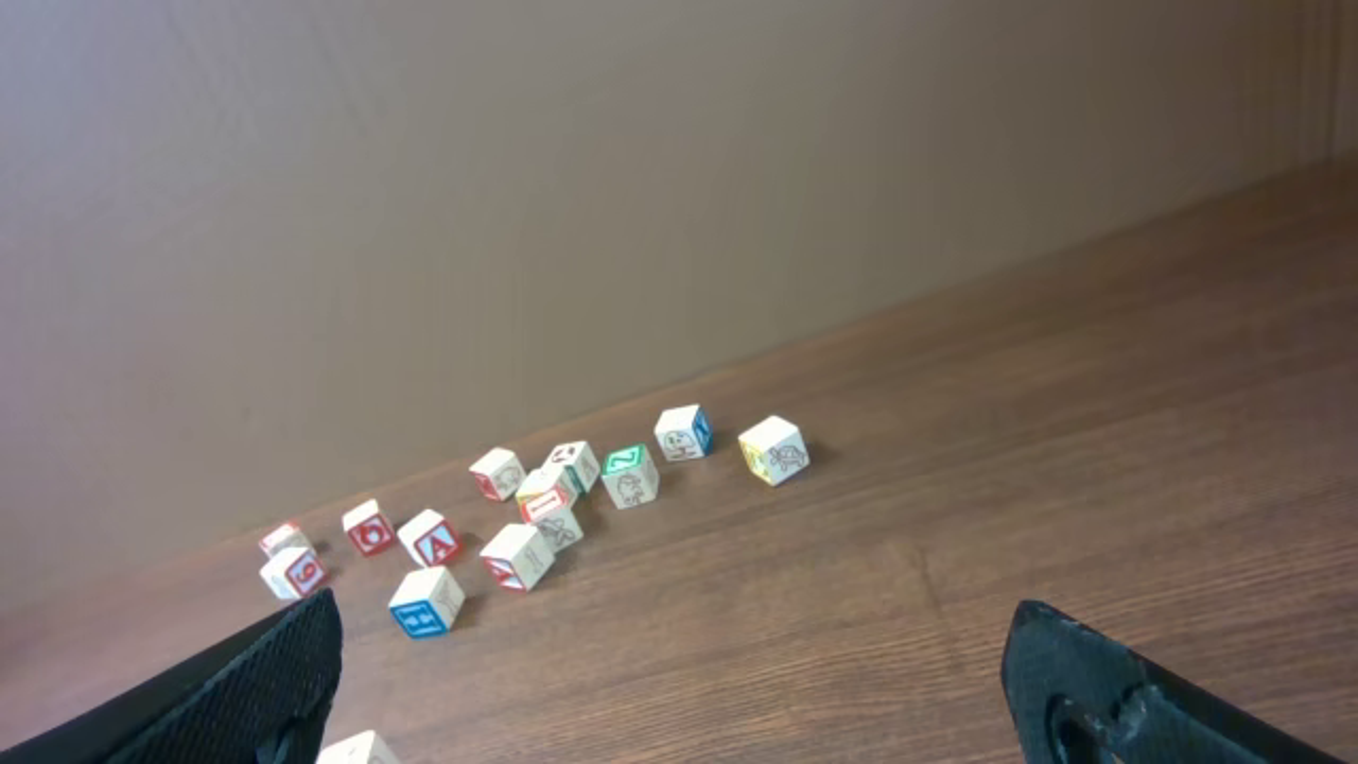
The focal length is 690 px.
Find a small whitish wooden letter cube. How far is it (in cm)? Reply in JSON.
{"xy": [771, 442], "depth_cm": 44.4}
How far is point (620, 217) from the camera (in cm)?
58.5
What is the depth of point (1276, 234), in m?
0.496
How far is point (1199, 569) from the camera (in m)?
0.288
